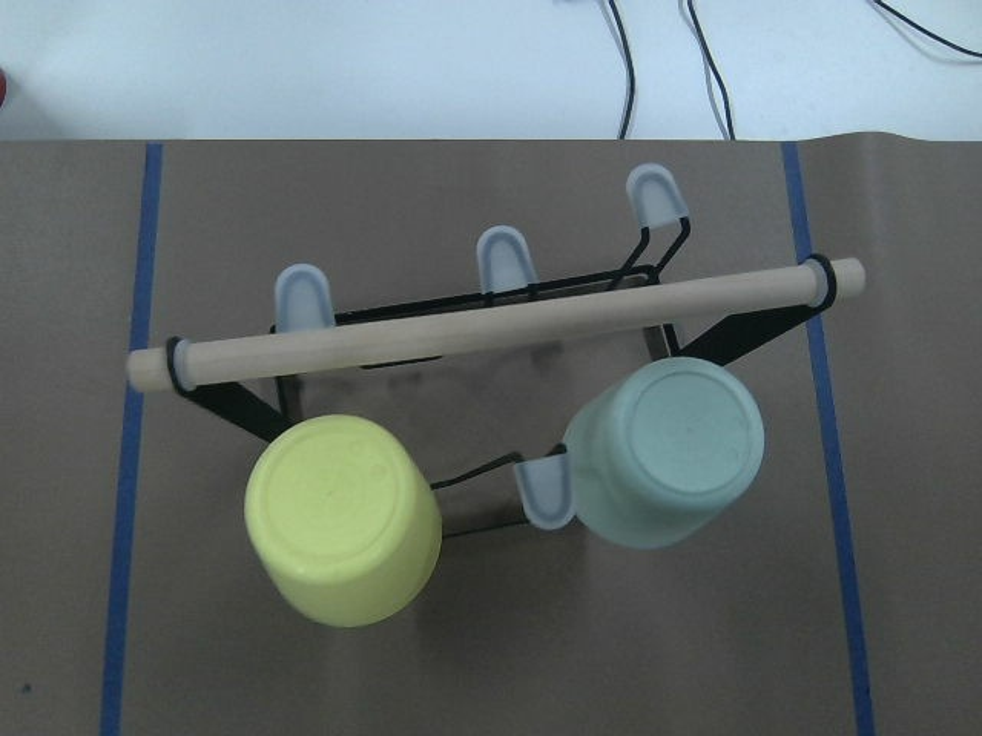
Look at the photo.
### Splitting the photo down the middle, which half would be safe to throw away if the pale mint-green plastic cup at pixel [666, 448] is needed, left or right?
left

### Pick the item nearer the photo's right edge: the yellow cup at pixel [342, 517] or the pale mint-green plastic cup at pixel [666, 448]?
the pale mint-green plastic cup

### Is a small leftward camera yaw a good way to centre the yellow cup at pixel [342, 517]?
yes

